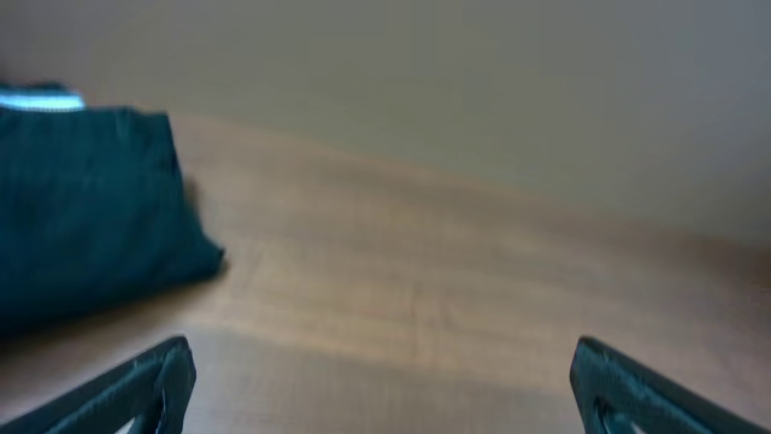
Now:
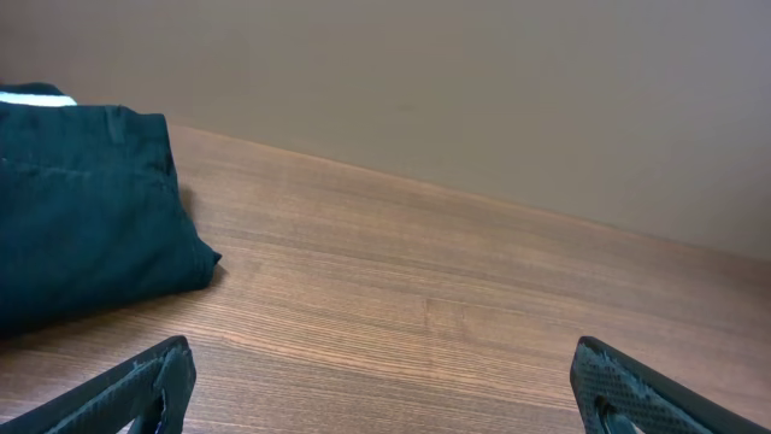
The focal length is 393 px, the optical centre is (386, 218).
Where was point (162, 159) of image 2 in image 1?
[167, 158]
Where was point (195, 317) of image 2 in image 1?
[204, 308]
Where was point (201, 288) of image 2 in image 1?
[209, 280]
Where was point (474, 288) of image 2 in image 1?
[462, 277]
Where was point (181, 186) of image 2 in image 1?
[185, 180]
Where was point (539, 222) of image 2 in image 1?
[532, 208]
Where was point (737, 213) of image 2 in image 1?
[729, 200]
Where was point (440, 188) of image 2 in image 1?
[436, 174]
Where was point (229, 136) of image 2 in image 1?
[231, 124]
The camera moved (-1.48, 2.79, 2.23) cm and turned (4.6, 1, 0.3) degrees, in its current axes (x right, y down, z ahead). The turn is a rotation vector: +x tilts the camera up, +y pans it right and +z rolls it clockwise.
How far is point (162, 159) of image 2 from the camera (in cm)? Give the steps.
In image 1: (167, 158)
Lens distortion: small
Corrected for the turn = (167, 158) rotated by (-4.6, -1, -0.3) degrees = (160, 191)
Parallax in y = 191 − 159 = 32 px
Pixels from centre = 191 − 218 = -27 px
Depth = (focal length × move down − pixels from centre × move ahead) ÷ parallax = (393 × 2.79 − (-27) × 2.23) ÷ 32 = (1096.47 − (-60.21)) ÷ 32 = 1156.68 ÷ 32 = 36.1 cm
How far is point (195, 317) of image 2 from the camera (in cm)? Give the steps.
In image 1: (204, 308)
Lens distortion: small
Corrected for the turn = (204, 308) rotated by (-4.6, -1, -0.3) degrees = (192, 344)
Parallax in y = 344 − 317 = 27 px
Pixels from centre = 344 − 218 = 126 px
Depth = (focal length × move down − pixels from centre × move ahead) ÷ parallax = (393 × 2.79 − 126 × 2.23) ÷ 27 = (1096.47 − 280.98) ÷ 27 = 815.49 ÷ 27 = 30.2 cm
